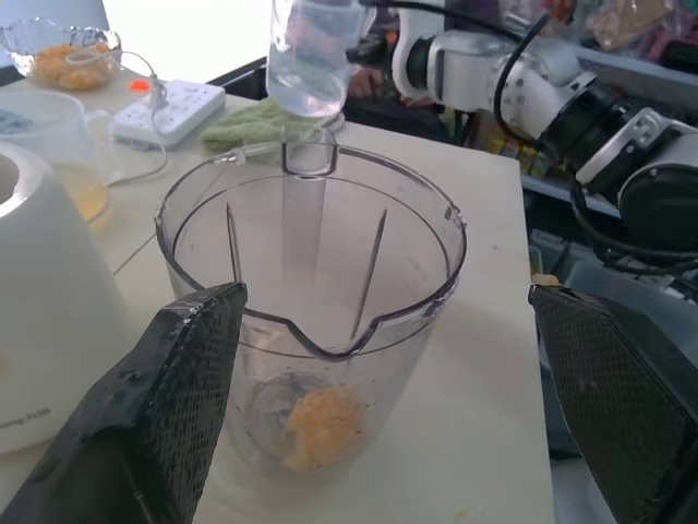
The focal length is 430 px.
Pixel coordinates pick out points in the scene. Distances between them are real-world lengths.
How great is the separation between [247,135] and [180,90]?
0.181 metres

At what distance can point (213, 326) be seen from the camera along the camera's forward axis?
7.8cm

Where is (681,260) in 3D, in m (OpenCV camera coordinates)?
(0.229, -0.001, 0.286)

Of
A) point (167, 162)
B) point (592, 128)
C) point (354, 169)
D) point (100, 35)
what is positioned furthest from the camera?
point (100, 35)

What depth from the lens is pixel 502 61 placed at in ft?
1.064

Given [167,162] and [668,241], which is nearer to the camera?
[668,241]

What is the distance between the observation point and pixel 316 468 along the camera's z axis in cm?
27.1

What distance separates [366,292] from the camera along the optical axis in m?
0.263

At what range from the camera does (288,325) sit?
5.06 inches

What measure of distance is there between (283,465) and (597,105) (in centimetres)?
32.8

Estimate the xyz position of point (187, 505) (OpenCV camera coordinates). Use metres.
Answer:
(-0.024, 0.038, 0.066)

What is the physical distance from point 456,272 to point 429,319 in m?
0.020

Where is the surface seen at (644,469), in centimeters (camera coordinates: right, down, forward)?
(4.4, 3.1, 6.2)

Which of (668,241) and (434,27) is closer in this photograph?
(668,241)

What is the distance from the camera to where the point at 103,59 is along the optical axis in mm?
652

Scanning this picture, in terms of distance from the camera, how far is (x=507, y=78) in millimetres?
320

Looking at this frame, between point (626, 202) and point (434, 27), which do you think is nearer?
point (626, 202)

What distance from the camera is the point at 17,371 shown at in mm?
233

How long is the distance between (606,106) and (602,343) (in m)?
0.298

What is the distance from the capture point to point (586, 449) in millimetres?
78

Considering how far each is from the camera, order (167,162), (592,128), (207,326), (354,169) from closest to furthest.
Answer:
(207,326) → (354,169) → (592,128) → (167,162)

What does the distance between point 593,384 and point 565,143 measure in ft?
0.949

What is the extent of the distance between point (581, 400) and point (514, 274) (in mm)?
407
